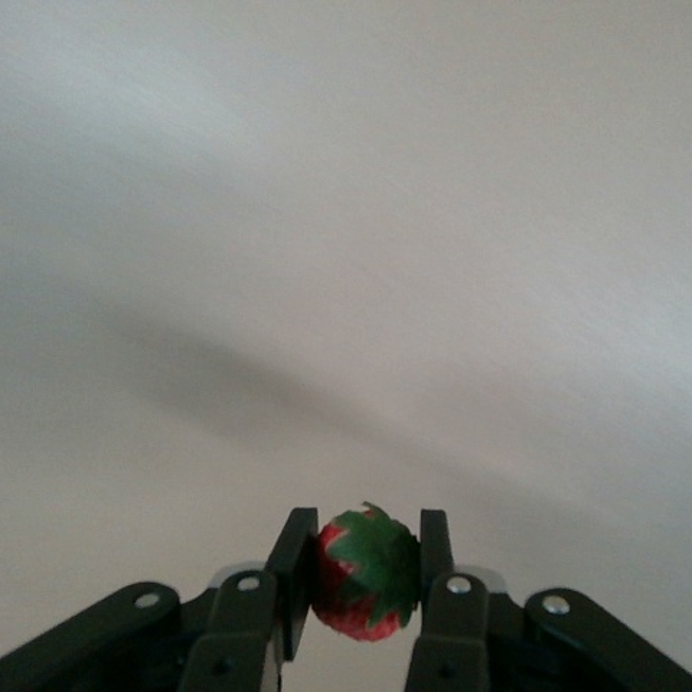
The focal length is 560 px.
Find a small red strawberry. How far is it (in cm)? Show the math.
Position in the image: (366, 591)
Edge pixels: (362, 640), (373, 505)
Size in pixels = √((373 − 362)² + (640 − 505)²) = 135 px
Physical size ≈ 3.3 cm
Distance from the camera = focal length × physical size / size in pixels = 560 × 3.3 / 135 = 13.7 cm
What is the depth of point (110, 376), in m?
0.26
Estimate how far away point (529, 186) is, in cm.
24.9
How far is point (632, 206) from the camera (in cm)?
25.1
